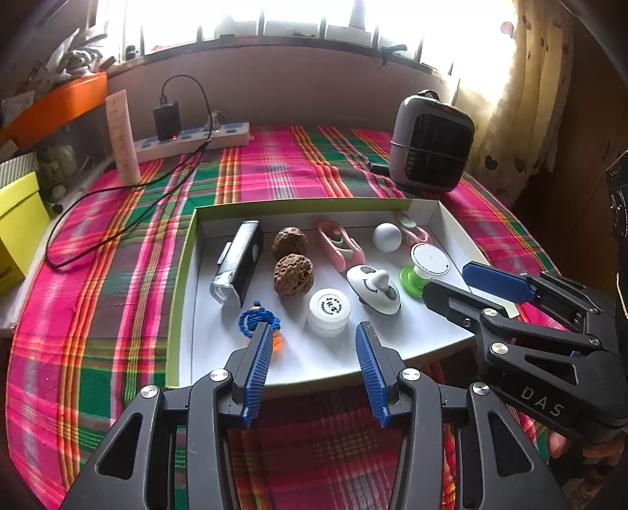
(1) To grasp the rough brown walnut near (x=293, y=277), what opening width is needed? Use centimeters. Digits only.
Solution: 2.7
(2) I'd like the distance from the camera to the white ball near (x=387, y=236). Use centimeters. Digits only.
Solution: 20.4
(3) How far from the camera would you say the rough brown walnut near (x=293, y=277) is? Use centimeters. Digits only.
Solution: 15.7
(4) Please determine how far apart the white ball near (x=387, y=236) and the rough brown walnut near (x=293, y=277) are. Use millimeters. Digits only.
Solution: 96
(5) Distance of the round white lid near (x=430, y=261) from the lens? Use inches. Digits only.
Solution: 6.7
